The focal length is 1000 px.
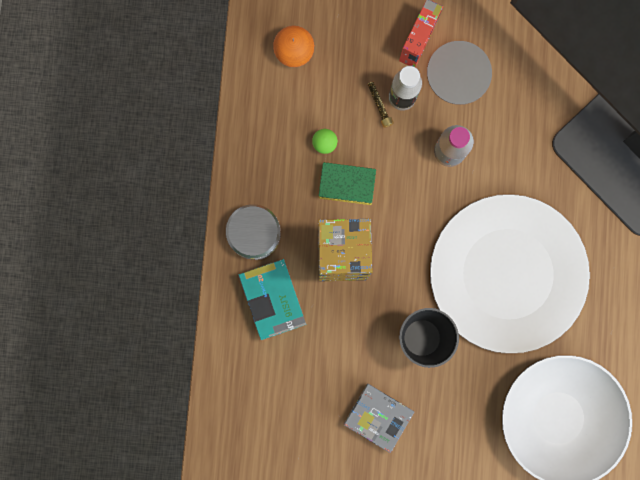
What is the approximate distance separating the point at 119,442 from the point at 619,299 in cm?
139.3

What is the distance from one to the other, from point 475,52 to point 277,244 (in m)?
0.448

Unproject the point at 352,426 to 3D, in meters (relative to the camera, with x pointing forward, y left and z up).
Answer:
(1.541, -0.050, -0.287)

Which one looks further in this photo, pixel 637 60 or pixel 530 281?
pixel 530 281

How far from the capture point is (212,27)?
260.5 centimetres

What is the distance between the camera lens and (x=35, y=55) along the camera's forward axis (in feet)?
8.515

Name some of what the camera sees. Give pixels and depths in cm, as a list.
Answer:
- sponge [347, 183]: 158.1 cm
- bottle [405, 88]: 151.1 cm

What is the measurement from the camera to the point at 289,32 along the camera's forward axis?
1573mm

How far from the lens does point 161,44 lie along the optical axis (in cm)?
260.0

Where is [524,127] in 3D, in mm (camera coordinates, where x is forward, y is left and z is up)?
(1617, -330, 182)

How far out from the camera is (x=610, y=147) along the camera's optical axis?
5.263 feet

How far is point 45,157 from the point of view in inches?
101.13

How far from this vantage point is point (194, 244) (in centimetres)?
254.7

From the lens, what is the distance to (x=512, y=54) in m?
1.629

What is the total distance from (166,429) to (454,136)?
4.327ft

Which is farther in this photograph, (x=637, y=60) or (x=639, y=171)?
(x=639, y=171)

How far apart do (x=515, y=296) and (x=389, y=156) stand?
0.300m

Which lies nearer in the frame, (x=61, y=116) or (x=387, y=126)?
(x=387, y=126)
